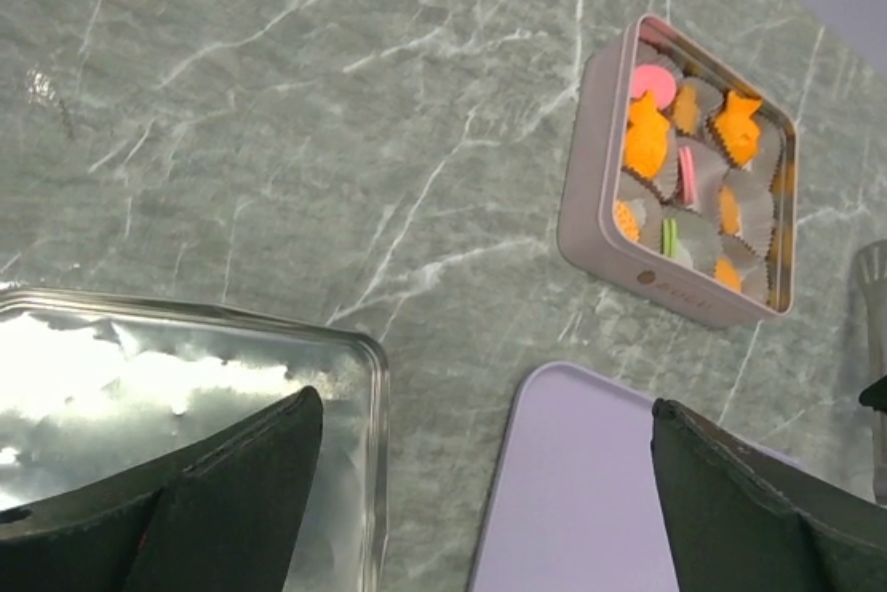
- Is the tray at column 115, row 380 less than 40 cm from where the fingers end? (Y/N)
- Y.
